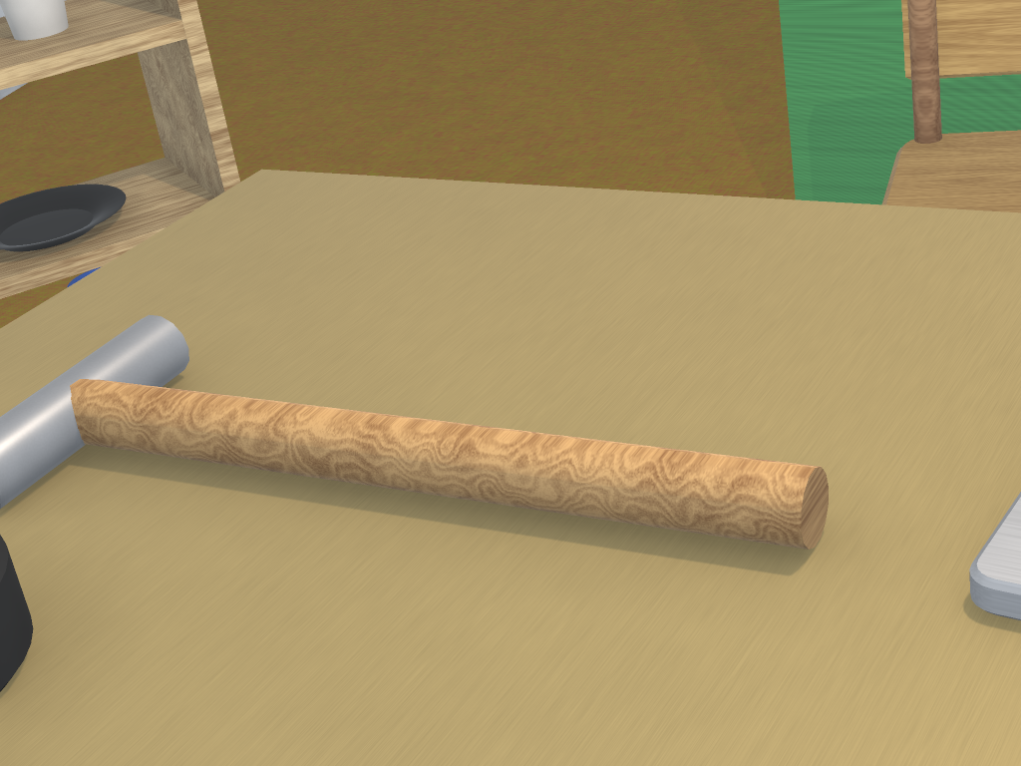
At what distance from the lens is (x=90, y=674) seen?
0.505 meters

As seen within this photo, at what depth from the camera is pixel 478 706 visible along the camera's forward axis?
462mm

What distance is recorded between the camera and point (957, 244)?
68.1 cm

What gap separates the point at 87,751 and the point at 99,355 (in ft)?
0.707

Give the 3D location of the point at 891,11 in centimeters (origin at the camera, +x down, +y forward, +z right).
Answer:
(-51.8, 234.7, 53.2)

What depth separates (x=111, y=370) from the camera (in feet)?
2.115

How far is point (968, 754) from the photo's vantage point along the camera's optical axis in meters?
0.415

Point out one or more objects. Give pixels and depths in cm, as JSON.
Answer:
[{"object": "hammer", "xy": [398, 450], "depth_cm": 55.7}]

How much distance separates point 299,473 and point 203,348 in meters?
0.141

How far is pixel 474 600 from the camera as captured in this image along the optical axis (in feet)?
1.667

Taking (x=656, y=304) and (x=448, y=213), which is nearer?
(x=656, y=304)

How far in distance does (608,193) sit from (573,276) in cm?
9.3

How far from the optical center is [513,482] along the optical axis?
536 mm

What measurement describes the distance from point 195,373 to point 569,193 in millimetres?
212

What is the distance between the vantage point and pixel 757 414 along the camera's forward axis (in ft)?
1.912

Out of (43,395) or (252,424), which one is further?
(43,395)

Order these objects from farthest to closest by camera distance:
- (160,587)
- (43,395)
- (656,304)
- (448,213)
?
(448,213)
(656,304)
(43,395)
(160,587)

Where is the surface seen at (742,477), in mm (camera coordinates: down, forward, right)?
(28, 501, 69)
